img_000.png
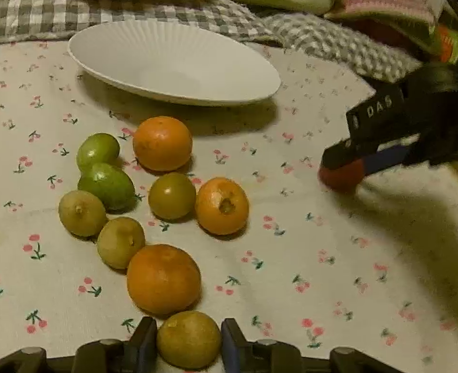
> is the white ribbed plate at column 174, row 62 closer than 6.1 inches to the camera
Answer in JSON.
{"estimate": false}
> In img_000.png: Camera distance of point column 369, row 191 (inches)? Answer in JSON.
{"estimate_in": 12.3}
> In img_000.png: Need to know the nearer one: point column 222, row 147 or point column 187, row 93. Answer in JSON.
{"estimate": "point column 222, row 147"}
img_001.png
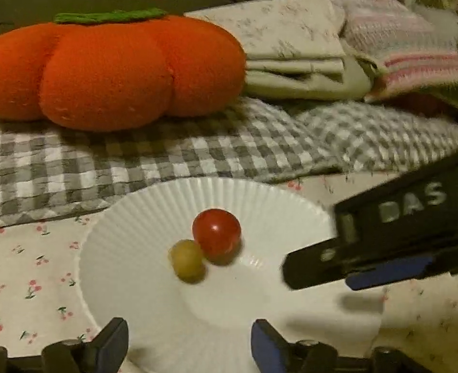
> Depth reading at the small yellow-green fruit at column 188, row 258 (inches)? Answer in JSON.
{"estimate_in": 9.8}
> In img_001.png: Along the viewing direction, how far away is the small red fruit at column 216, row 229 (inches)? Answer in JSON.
{"estimate_in": 10.3}
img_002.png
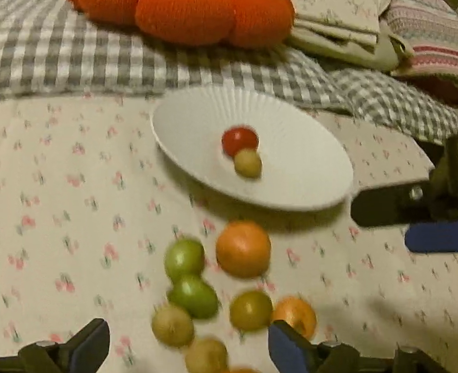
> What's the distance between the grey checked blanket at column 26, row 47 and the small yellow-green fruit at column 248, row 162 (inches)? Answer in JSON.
{"estimate_in": 12.4}
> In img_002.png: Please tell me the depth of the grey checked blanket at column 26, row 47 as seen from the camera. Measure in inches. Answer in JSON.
{"estimate_in": 14.9}
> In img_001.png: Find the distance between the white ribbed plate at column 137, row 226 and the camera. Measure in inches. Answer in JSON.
{"estimate_in": 10.5}
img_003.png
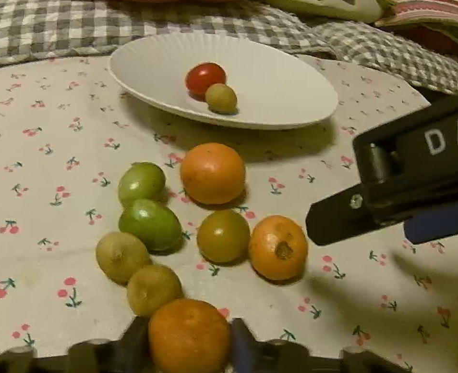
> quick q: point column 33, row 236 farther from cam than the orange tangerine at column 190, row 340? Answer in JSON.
{"estimate": true}
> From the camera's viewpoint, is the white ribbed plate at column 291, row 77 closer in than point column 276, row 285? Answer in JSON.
{"estimate": false}
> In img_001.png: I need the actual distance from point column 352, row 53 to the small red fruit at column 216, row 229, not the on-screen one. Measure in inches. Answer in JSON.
{"estimate_in": 19.1}
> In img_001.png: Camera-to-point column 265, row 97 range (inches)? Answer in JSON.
{"estimate_in": 23.7}
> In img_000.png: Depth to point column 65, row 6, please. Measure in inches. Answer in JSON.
{"estimate_in": 15.3}
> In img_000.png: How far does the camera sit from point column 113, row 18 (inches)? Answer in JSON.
{"estimate_in": 16.3}
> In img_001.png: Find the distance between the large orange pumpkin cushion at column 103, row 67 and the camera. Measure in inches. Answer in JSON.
{"estimate_in": 11.7}
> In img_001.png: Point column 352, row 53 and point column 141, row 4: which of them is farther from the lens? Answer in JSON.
{"estimate": "point column 141, row 4"}
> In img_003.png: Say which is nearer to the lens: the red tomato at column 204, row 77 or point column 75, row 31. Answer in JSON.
{"estimate": "red tomato at column 204, row 77"}
